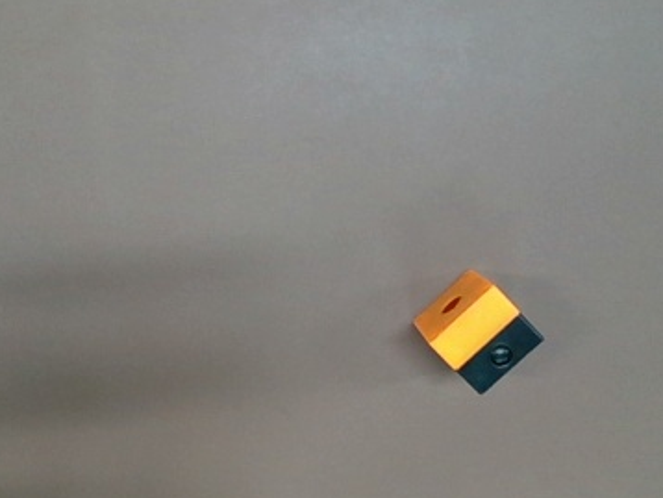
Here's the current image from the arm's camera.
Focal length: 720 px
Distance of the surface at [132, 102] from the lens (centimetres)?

around 61.5cm

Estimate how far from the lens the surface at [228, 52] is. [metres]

around 0.616m

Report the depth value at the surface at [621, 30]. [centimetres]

around 64.1cm

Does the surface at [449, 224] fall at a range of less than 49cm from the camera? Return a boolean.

false

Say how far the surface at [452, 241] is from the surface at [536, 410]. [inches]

around 7.3in

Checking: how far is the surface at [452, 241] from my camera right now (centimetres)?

around 65.9cm

